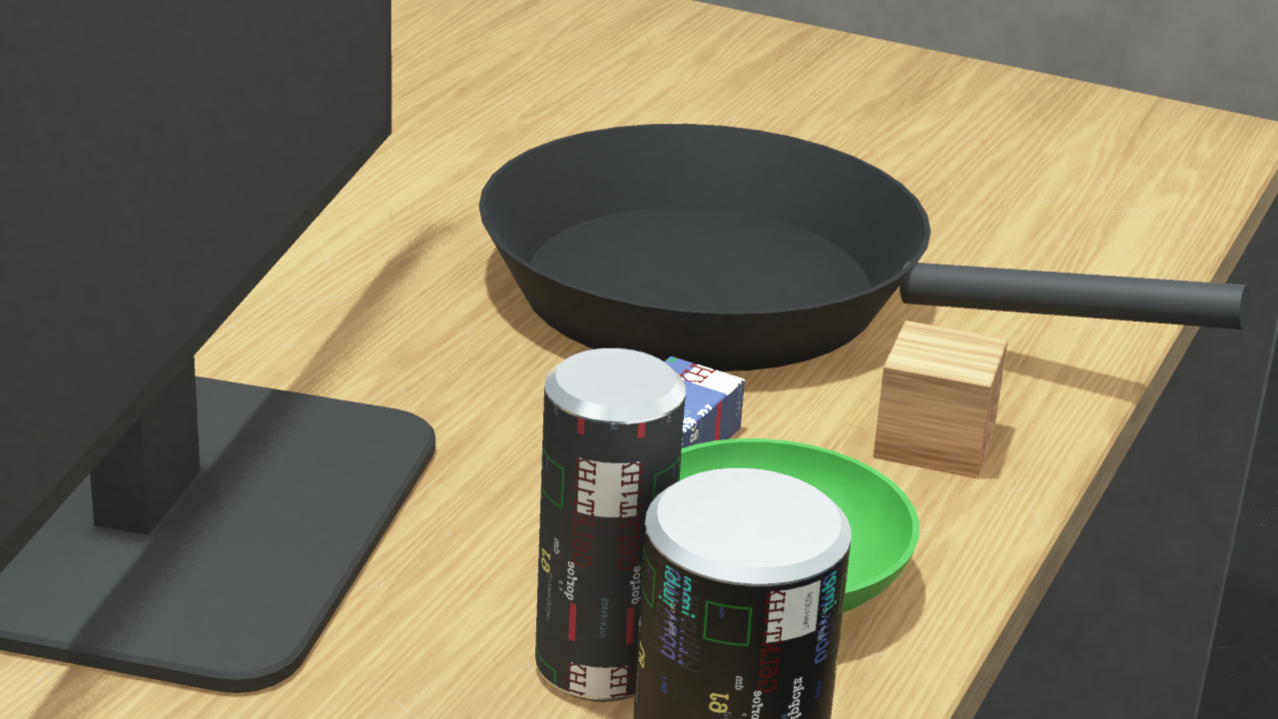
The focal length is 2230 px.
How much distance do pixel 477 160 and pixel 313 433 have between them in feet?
1.154

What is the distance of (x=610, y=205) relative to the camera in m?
1.273

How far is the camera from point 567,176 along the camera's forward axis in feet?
4.129

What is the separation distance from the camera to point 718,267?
1.219 m

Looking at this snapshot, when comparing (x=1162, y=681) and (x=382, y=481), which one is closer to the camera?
(x=382, y=481)

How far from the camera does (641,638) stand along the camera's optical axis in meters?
0.814

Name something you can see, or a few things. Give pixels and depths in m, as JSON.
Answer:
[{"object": "can", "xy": [600, 512], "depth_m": 0.832}, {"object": "pan", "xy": [760, 250], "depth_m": 1.240}]

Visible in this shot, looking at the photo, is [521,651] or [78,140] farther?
[521,651]

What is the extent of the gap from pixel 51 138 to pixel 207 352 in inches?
13.47

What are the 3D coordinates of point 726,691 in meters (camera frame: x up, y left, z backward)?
(-0.118, -0.031, -0.790)

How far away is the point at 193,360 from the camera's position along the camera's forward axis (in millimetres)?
967

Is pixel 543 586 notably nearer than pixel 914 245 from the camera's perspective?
Yes

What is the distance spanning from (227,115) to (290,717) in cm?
25.5

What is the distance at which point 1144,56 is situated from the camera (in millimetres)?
1483

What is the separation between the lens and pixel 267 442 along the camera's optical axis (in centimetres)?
102.0

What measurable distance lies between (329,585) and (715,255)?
38.4 centimetres

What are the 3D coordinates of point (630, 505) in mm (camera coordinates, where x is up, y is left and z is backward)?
(-55, 3, -832)

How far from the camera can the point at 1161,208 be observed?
1.329m
